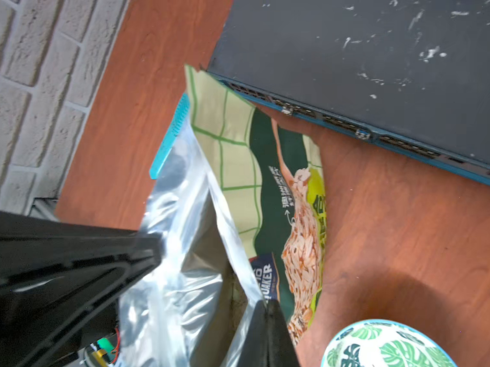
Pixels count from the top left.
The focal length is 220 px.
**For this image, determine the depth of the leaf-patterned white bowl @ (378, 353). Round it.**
24 centimeters.

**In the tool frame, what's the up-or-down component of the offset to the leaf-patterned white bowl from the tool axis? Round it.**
Down: 17 centimeters.

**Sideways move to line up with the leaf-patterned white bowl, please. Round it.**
Right: 12 centimeters.

